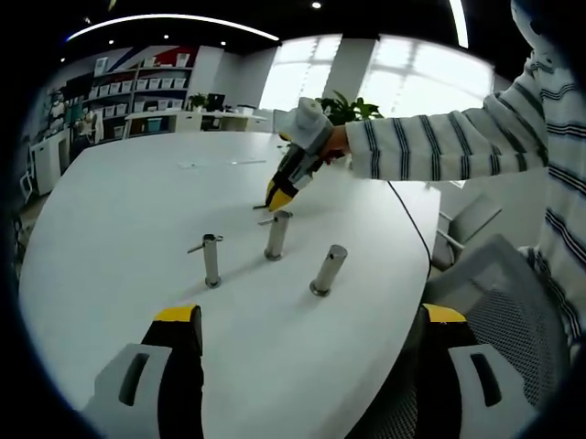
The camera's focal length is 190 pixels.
Quick one: the striped sleeve at [439, 146] or the surface at [299, 382], which is farther out from the camera? The striped sleeve at [439, 146].
Which object has the greater depth, the surface at [438, 145] or the surface at [195, 84]? The surface at [195, 84].
Find the depth of the surface at [361, 237]. About 36.8cm.
Can you tell how far the surface at [214, 239] is from the camera? About 16.2cm.
